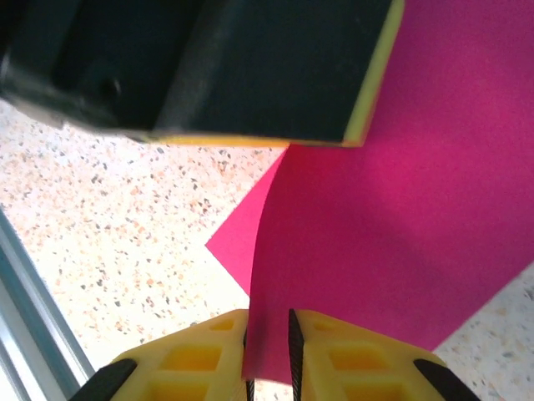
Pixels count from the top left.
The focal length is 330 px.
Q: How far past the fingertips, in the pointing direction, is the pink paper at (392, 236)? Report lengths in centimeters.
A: 4.0 cm
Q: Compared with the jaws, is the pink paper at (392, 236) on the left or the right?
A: right
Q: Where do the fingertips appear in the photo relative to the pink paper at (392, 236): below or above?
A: below
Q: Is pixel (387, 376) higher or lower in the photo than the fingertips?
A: lower
